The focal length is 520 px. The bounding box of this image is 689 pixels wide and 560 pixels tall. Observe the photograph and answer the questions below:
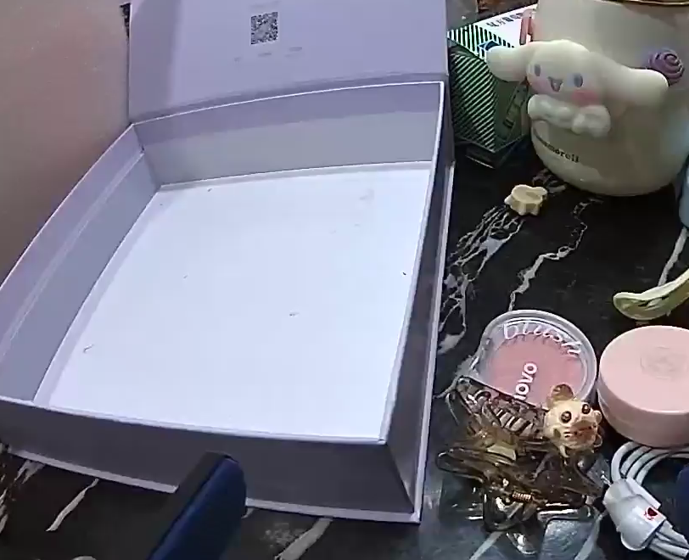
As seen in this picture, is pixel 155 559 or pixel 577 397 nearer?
pixel 155 559

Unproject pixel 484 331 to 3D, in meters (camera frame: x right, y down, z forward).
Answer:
(0.058, 0.021, 0.209)

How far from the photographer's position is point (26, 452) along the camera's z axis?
0.228 m

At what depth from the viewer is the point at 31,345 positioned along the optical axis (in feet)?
0.840

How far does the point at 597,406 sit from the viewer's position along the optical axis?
179 millimetres

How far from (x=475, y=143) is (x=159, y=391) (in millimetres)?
228

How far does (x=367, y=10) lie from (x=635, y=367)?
242 mm

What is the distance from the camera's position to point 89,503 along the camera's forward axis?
0.668 feet

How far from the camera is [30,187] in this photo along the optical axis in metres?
0.293

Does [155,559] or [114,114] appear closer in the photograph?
[155,559]

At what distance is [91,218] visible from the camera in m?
0.307

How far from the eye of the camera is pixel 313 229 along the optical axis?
294mm

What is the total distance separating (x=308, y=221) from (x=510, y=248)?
0.380ft

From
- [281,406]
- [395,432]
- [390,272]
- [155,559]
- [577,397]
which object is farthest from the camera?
[390,272]

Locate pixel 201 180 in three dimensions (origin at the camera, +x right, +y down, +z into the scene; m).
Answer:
(-0.105, -0.072, 0.365)

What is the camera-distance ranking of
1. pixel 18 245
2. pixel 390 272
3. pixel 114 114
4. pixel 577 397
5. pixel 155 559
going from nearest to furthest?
1. pixel 155 559
2. pixel 577 397
3. pixel 390 272
4. pixel 18 245
5. pixel 114 114

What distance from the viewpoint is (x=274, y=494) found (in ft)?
0.574

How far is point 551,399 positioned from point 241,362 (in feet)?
0.461

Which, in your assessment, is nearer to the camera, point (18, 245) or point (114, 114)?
point (18, 245)

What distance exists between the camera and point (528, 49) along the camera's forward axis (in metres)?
0.225

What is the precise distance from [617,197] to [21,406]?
0.315 m

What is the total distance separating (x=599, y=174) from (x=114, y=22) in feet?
1.081

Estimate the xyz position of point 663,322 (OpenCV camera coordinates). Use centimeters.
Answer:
(14.1, 1.8, 20.0)
